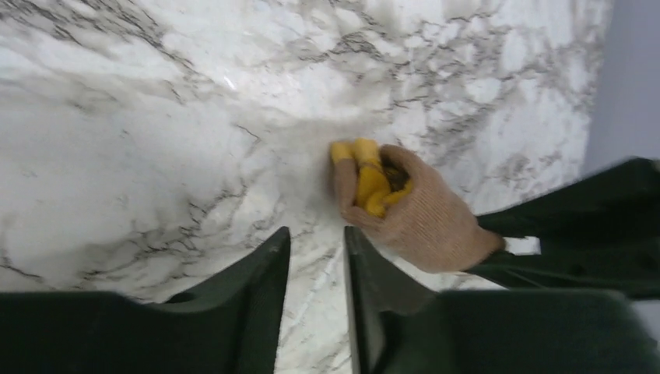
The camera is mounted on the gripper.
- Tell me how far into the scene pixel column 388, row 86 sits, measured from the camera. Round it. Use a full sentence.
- The estimated depth of pixel column 388, row 86 from the camera is 24 cm.
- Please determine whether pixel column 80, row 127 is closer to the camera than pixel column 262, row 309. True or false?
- False.
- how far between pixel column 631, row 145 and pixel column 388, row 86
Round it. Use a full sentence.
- The segment joining pixel column 631, row 145 and pixel column 388, row 86 has a length of 64 cm.
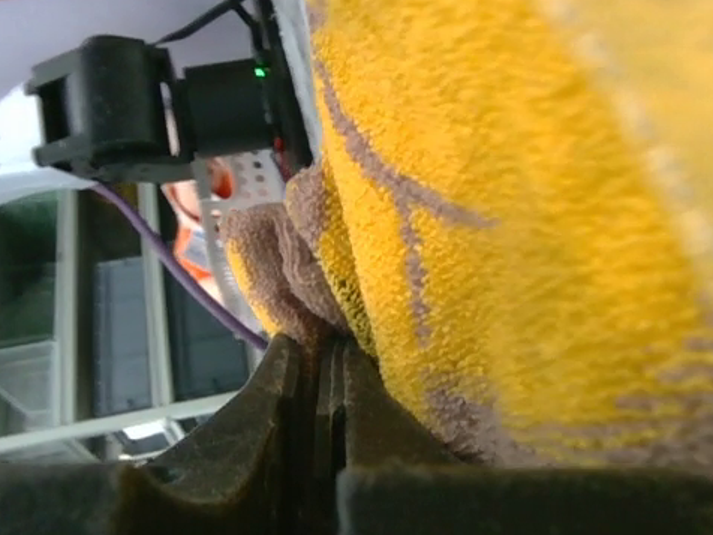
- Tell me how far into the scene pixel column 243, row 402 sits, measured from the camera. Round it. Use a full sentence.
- The estimated depth of pixel column 243, row 402 from the camera is 10 cm.
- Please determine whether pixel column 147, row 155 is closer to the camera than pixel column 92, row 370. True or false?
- True.
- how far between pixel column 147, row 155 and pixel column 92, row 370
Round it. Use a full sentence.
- The segment joining pixel column 147, row 155 and pixel column 92, row 370 has a length of 214 cm.
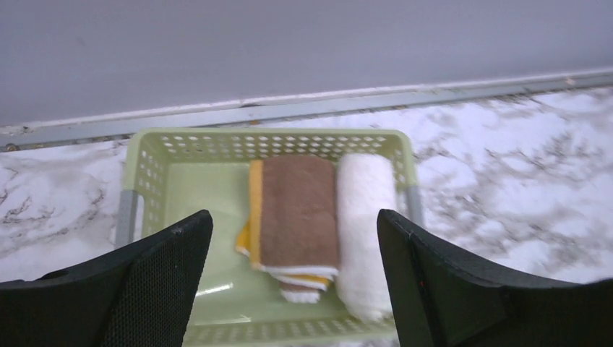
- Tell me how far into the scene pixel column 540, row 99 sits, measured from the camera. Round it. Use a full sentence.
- The estimated depth of pixel column 540, row 99 from the camera is 49 cm.
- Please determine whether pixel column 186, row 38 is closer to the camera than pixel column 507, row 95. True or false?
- True.
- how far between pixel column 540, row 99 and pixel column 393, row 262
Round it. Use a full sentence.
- The segment joining pixel column 540, row 99 and pixel column 393, row 262 has a length of 52 cm.
